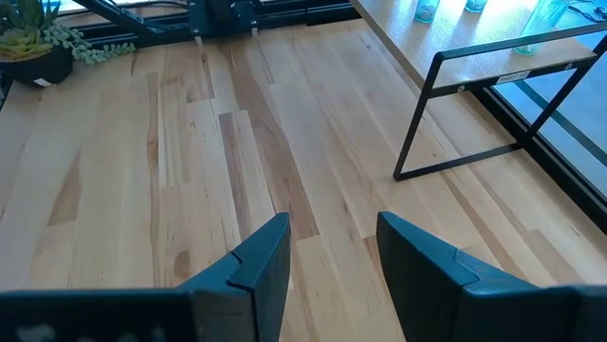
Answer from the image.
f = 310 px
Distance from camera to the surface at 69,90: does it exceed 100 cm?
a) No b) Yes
a)
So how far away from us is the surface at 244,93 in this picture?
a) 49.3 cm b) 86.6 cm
a)
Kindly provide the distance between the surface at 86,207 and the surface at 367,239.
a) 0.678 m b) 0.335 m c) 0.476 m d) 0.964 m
b)
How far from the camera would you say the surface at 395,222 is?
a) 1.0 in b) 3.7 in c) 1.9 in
b)
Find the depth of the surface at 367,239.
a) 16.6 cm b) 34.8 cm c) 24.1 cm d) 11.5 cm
b)
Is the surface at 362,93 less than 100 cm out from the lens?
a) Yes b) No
a)
